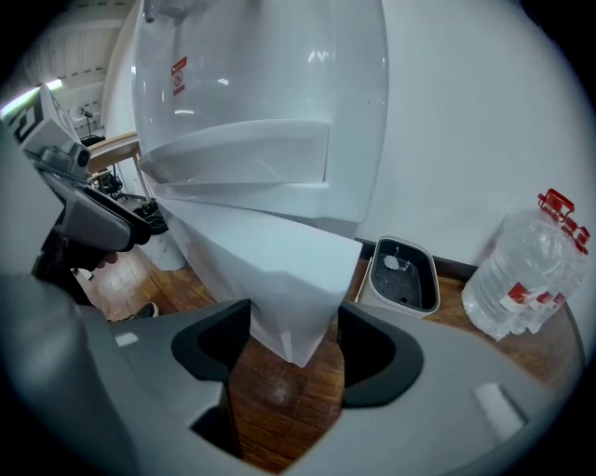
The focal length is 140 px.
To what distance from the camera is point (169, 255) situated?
1.547 feet

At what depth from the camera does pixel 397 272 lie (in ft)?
1.108

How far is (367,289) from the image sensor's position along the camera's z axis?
0.270 metres

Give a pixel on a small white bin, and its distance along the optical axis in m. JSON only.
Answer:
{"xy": [402, 275], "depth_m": 0.329}

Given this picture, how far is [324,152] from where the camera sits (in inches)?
2.65

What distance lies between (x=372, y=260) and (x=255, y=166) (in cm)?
35.3

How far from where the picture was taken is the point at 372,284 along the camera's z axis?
0.260 meters

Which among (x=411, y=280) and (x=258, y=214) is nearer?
(x=258, y=214)

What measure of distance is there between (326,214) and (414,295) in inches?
15.00

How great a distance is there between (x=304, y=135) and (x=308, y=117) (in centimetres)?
1.2

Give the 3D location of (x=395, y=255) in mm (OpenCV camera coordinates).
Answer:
(300, 66, 374)

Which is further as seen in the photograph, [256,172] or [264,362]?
[264,362]

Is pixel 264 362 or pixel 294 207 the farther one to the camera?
pixel 264 362

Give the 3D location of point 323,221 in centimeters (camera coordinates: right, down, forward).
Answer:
(1.8, -0.8, 9.3)

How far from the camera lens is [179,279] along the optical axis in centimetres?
47.6

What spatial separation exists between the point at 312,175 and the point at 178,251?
688 millimetres

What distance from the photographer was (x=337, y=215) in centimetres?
9.9

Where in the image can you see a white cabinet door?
(279, 270)

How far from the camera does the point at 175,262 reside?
1.645 feet
